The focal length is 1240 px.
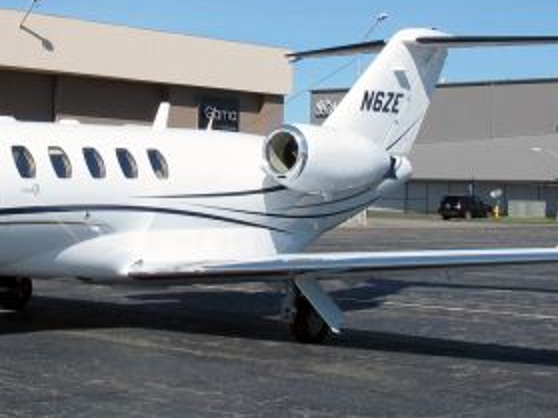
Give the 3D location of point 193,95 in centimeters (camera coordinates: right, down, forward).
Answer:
(-386, -512, 5554)

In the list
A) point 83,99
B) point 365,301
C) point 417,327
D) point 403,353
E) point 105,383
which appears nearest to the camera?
point 105,383

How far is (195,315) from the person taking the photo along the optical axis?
1586 cm

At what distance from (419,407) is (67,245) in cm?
523

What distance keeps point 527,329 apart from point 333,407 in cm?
649

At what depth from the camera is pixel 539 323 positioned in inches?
638

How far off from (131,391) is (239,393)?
87 centimetres

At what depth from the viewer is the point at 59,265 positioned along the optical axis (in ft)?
44.0

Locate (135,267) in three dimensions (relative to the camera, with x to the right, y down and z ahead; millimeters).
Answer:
(-1607, 649, 13766)

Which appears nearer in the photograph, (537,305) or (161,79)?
(537,305)

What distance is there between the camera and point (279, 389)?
1029cm

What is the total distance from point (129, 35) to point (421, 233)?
49.1ft

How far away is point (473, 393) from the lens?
10.5 metres

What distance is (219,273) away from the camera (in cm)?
1296

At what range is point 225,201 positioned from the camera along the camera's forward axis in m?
15.3

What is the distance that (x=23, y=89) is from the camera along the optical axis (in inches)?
1952

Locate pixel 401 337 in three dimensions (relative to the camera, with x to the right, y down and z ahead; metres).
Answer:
(1.37, 1.45, 14.22)

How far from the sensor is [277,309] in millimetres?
16945

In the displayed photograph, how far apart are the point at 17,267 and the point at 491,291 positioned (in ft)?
33.5

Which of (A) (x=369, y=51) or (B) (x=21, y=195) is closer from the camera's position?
(B) (x=21, y=195)

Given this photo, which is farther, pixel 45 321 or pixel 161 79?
pixel 161 79

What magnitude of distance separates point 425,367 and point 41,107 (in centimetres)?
4025

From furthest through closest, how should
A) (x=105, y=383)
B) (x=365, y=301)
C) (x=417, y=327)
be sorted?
(x=365, y=301) → (x=417, y=327) → (x=105, y=383)
